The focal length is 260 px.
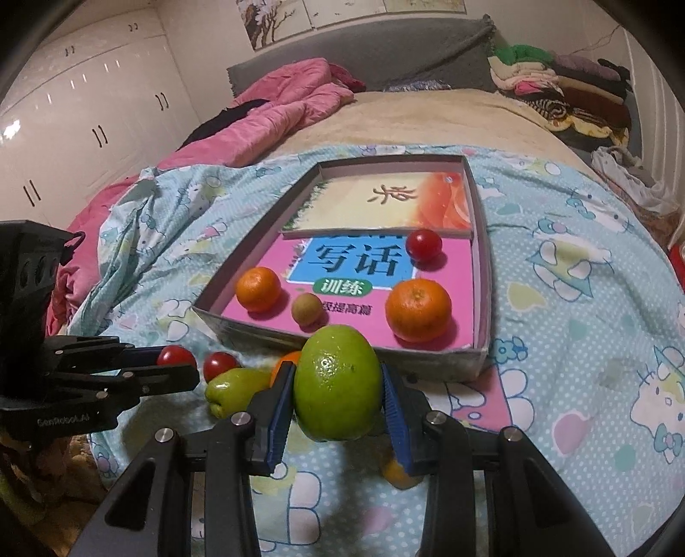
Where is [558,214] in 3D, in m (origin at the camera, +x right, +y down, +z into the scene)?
(0.254, -0.099, 0.214)

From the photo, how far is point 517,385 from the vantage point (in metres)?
0.123

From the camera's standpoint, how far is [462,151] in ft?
1.155

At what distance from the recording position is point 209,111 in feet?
6.293

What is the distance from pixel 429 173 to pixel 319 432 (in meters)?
0.332

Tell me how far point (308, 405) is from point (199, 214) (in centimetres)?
47.4

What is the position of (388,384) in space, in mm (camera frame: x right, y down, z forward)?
(19, 34, 100)

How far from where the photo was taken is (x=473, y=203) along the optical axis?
233 mm

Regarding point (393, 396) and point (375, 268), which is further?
point (375, 268)

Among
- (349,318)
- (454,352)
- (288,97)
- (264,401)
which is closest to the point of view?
(264,401)

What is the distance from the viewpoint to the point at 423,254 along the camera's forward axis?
0.200 meters

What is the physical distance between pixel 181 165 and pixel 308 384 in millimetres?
670

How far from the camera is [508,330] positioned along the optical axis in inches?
5.95

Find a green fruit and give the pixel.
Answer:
(337, 384)

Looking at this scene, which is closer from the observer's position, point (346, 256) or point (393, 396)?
point (393, 396)

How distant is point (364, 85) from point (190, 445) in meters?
2.100

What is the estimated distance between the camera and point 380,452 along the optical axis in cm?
13.6

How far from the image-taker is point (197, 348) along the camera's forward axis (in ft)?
0.662
